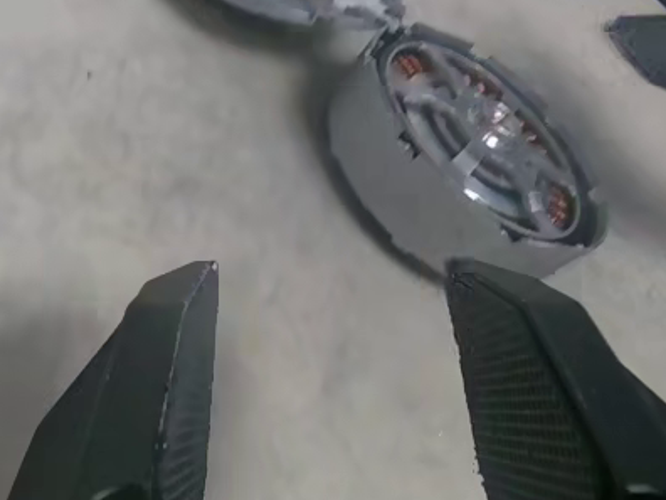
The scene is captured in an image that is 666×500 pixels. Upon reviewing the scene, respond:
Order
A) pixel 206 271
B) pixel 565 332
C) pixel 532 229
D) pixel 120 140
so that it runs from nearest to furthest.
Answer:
pixel 565 332
pixel 206 271
pixel 120 140
pixel 532 229

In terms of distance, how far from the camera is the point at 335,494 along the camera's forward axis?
131 mm

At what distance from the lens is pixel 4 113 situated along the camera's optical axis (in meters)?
0.141

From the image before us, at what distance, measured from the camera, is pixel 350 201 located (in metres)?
0.191

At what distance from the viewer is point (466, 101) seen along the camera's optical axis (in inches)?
8.29

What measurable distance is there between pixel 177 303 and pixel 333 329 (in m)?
0.070

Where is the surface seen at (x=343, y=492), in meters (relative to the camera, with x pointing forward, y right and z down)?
(0.132, 0.002, 0.047)

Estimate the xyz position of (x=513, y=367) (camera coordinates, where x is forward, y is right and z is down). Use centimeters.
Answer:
(8.1, 2.1, 1.4)

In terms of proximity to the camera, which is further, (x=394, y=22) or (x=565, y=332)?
(x=394, y=22)

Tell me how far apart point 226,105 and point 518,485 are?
13.5 cm

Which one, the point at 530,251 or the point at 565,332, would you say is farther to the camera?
the point at 530,251

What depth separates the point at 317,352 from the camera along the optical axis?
0.153 m

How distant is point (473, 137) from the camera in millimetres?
198

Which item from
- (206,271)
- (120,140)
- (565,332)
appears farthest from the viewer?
(120,140)

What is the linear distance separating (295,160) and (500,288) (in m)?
0.110

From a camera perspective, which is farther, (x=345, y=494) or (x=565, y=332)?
(x=345, y=494)

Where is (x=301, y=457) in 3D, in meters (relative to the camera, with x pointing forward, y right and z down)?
(0.132, -0.006, 0.040)

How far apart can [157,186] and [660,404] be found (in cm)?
11.6

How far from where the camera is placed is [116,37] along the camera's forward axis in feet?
0.579

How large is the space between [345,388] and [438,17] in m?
0.205

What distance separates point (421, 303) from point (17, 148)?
0.109 m

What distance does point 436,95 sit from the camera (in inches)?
8.01

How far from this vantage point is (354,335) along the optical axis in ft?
0.533
